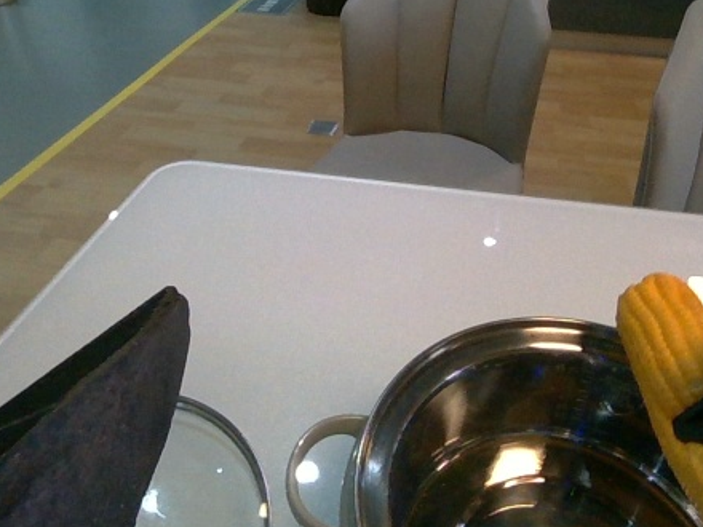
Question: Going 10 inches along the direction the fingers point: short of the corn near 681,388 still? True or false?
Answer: false

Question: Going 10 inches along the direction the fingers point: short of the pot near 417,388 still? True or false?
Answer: false

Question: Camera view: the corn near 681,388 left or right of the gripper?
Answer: right

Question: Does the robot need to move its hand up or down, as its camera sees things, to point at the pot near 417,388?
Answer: down

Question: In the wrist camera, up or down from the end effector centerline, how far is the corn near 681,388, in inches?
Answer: down by 6.4 inches

